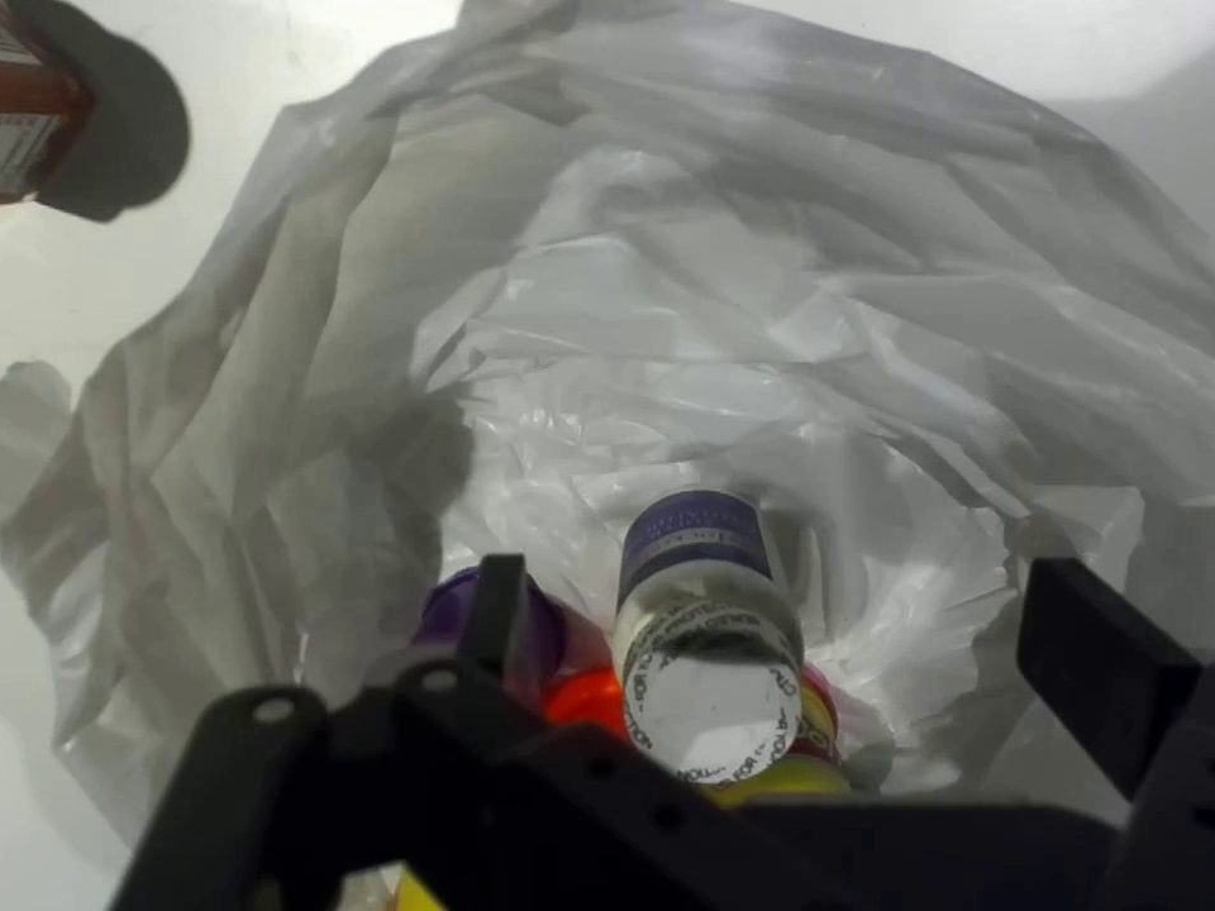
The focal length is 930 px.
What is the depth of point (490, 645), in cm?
12.7
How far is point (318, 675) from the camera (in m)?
0.274
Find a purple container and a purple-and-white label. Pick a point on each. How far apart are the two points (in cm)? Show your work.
Purple container: at (438, 611), depth ≈ 28.1 cm
Purple-and-white label: at (696, 526), depth ≈ 24.6 cm
Gap across the image ≈ 8.0 cm
Depth gap = 28.1 − 24.6 = 3.5 cm
Straight-line distance = √(gap across the image² + depth gap²) = √(8.0² + 3.5²) = 8.7 cm
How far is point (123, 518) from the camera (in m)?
0.174
